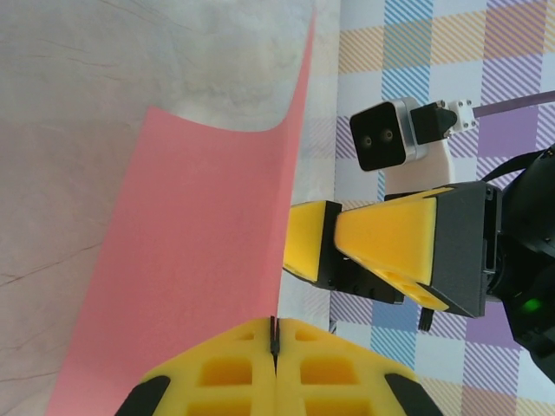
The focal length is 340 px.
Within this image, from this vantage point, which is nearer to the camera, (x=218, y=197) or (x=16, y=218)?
(x=16, y=218)

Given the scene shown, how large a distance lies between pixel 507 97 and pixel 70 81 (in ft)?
2.217

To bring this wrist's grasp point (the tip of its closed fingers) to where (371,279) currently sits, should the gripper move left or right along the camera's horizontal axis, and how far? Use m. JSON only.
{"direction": "right", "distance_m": 0.063}

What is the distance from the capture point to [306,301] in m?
0.530

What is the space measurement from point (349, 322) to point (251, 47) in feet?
1.901

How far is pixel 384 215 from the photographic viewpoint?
13.7cm

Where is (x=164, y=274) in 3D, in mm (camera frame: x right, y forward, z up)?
(-64, 201, -39)

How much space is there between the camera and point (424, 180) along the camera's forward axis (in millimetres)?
216

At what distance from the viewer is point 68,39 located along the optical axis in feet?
0.501

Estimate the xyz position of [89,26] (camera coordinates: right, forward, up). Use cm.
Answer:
(-8.8, 16.2, 8.8)

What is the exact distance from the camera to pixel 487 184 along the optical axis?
6.24 inches

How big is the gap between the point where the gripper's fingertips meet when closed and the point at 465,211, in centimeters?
10.1

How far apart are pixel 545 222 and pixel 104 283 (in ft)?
0.839

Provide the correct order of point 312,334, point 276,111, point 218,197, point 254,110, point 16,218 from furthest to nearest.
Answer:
point 276,111 → point 254,110 → point 218,197 → point 16,218 → point 312,334

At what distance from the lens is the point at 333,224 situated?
0.243m

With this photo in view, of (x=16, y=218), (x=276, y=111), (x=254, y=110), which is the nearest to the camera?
(x=16, y=218)

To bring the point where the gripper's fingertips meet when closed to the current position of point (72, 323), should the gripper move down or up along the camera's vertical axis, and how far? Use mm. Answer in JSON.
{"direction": "down", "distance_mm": 20}

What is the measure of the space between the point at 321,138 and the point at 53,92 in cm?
45.2

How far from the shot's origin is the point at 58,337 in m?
0.156

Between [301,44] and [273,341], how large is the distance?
1.465ft

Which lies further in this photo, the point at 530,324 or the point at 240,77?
the point at 240,77

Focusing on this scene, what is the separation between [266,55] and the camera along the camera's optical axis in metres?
0.350

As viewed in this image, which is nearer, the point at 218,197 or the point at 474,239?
the point at 474,239

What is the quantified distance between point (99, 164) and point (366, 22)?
25.99 inches

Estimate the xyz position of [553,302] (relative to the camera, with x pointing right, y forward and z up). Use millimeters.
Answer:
(187, 224, -62)

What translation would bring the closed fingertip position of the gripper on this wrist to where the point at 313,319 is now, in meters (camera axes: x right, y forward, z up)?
(0.068, 0.482, -0.151)

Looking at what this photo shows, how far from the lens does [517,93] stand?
22.87 inches
